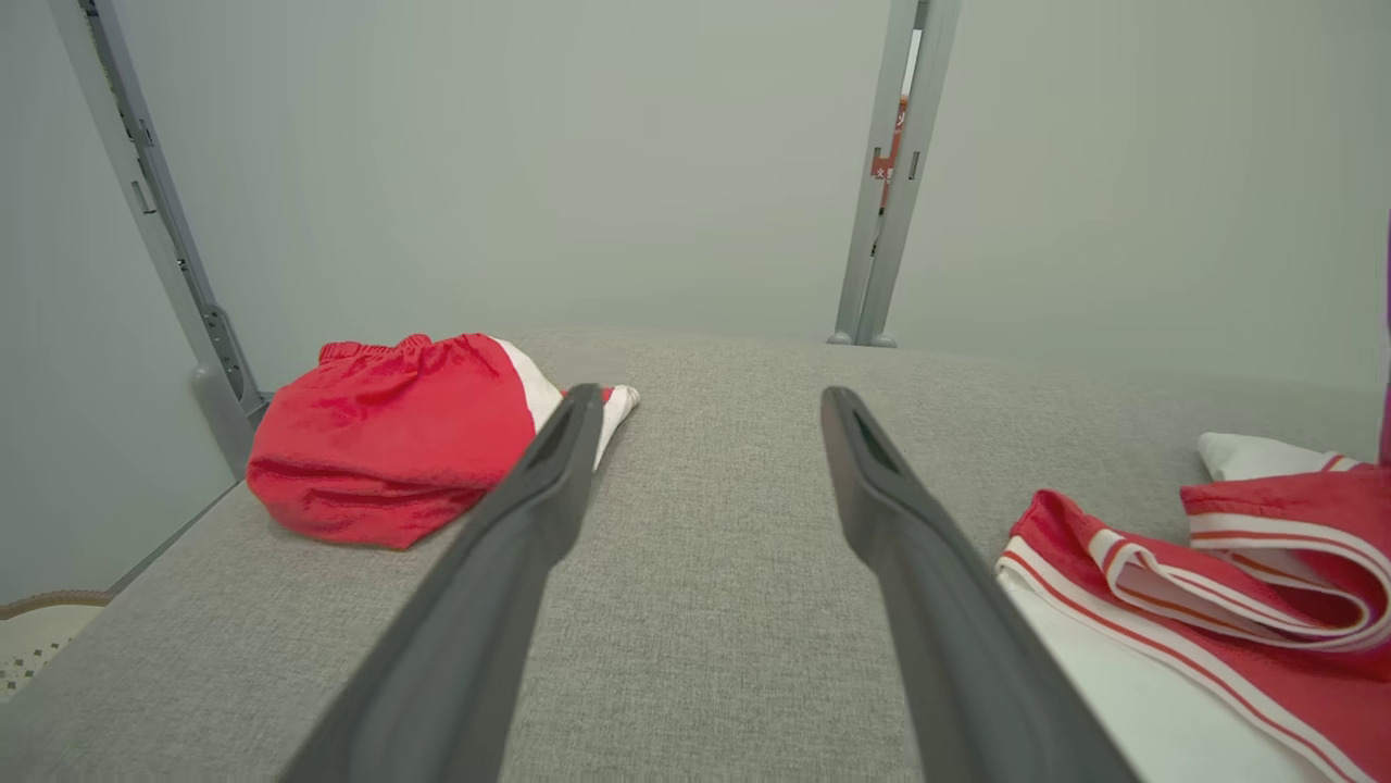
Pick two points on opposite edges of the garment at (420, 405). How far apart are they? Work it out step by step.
Actual size ≈ 16.1 cm
Endpoints: (292, 529), (491, 338)
Size in pixels = √((491 − 292)² + (529 − 338)²) = 276 px
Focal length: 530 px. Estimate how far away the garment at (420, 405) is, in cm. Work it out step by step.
Depth = focal length × actual size / size in pixels = 530 × 16.1 / 276 = 30.9 cm
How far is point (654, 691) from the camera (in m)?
0.200
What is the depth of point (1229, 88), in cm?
59.8
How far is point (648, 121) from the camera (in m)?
0.665
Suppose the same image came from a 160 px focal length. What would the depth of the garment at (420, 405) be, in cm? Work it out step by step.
Depth = focal length × actual size / size in pixels = 160 × 16.1 / 276 = 9.3 cm
